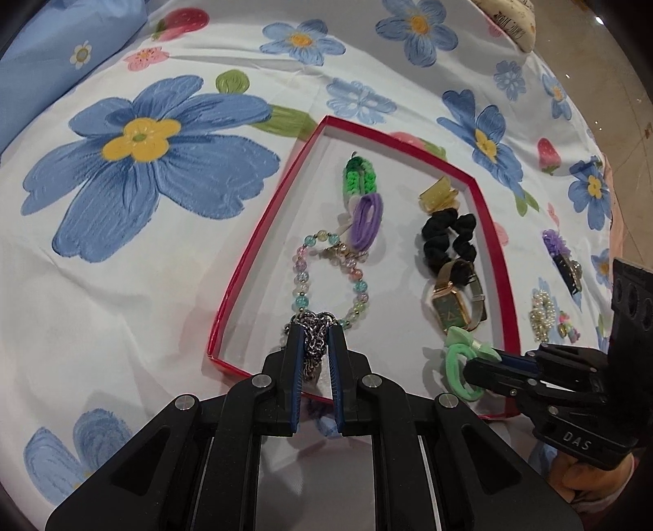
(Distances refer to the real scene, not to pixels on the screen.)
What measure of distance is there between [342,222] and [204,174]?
0.398ft

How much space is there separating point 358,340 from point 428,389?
62 millimetres

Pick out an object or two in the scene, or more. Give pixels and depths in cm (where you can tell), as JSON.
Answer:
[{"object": "black scrunchie", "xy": [449, 241], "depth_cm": 21.0}, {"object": "purple hair tie", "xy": [367, 220]}, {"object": "purple hair clip", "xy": [559, 249]}, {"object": "red tray", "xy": [261, 241], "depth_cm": 16.0}, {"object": "green braided band", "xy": [359, 175]}, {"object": "flowered bedsheet", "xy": [155, 163], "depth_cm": 17.3}]

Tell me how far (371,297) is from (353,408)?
0.112 meters

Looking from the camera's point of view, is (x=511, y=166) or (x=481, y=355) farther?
(x=511, y=166)

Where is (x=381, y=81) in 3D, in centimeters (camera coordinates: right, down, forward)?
(11.9, -33.2, 34.7)

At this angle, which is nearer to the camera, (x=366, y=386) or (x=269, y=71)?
(x=366, y=386)

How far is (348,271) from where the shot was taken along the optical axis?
180mm

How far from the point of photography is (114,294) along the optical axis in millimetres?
115

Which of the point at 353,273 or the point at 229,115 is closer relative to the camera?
the point at 353,273

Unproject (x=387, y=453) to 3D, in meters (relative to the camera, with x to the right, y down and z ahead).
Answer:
(0.018, 0.046, 0.049)

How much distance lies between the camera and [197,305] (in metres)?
0.133

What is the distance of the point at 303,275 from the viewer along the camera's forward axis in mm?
167

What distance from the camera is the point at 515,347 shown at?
14.9 centimetres

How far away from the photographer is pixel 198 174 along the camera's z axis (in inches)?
7.05

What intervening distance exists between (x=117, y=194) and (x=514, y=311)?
1.120ft

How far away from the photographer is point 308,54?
0.305 m

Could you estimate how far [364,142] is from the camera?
0.916 feet
